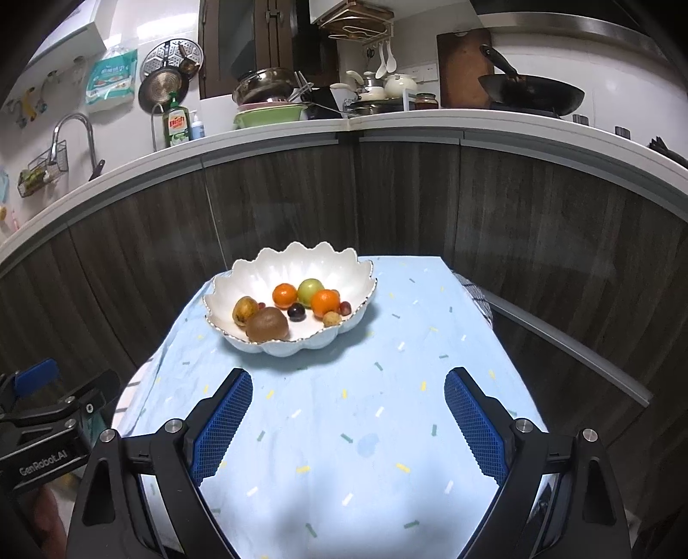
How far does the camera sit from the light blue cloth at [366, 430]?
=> That's 26.1cm.
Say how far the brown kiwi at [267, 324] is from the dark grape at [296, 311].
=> Approximately 6.8cm.
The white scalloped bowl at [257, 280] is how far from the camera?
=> 49.6cm, roughly.
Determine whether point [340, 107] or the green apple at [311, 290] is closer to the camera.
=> The green apple at [311, 290] is in front.
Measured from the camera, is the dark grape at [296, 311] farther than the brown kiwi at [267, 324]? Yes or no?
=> Yes.
